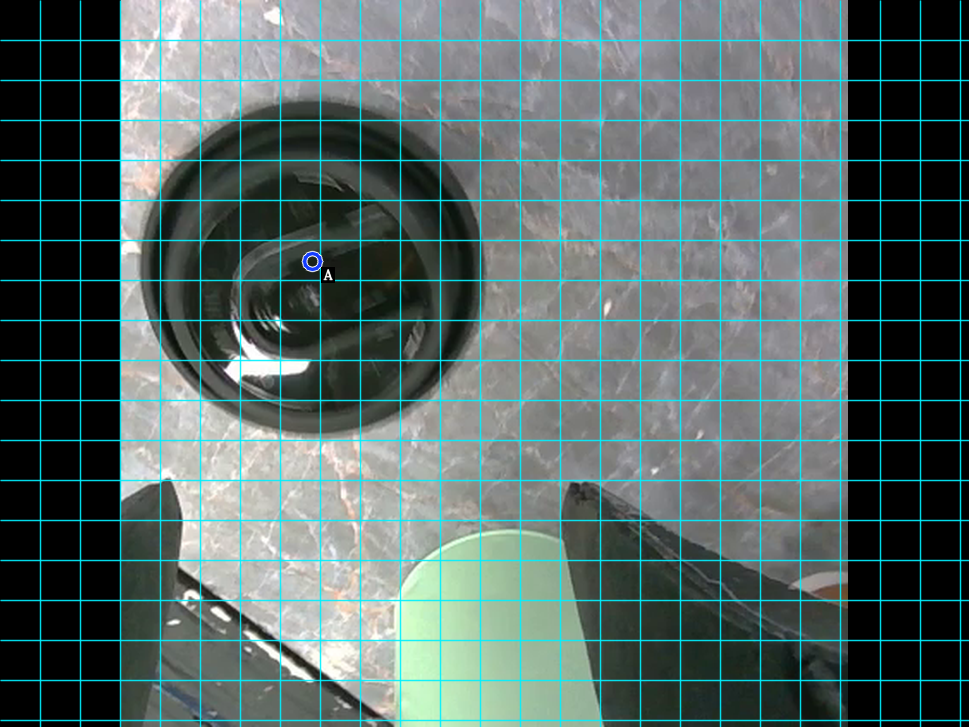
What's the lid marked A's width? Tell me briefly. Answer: To grasp the lid marked A, the gripper must open about 8.7 centimeters.
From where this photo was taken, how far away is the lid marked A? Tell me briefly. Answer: The estimated depth of the lid marked A from the camera is 17.9 centimeters.
